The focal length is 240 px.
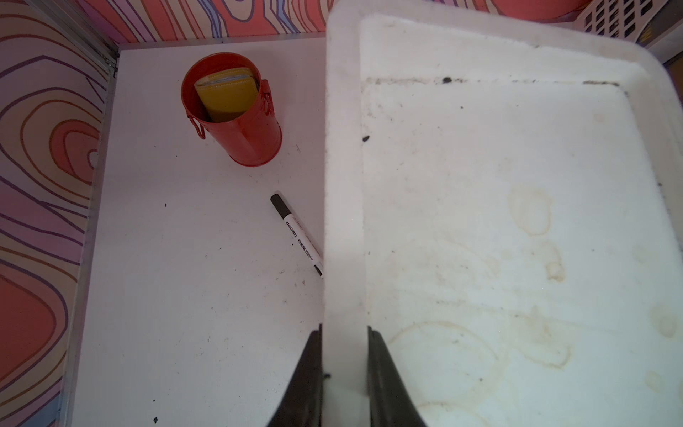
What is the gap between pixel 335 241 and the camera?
0.286ft

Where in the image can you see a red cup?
(237, 110)

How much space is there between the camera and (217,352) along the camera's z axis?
12.49 inches

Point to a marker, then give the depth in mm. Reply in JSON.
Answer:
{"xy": [295, 233], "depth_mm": 345}

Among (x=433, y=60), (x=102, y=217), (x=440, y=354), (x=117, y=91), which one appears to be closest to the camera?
(x=440, y=354)

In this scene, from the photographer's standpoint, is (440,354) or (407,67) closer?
(440,354)

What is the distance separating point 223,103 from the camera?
0.308m

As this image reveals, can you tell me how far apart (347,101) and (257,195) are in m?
0.297

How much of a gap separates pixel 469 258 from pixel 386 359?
0.232 feet

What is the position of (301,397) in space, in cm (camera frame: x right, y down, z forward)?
(-1.0, 4.5, 6.1)

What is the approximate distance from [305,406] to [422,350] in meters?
0.067

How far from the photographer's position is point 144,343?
31.9 cm

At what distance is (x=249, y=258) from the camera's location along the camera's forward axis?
1.131 ft

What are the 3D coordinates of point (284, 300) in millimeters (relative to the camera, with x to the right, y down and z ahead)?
(-79, 117, 333)

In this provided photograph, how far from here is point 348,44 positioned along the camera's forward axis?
0.106m

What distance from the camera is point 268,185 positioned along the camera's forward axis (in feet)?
1.215

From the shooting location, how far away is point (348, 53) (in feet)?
0.344

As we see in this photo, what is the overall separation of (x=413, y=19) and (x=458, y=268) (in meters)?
0.113
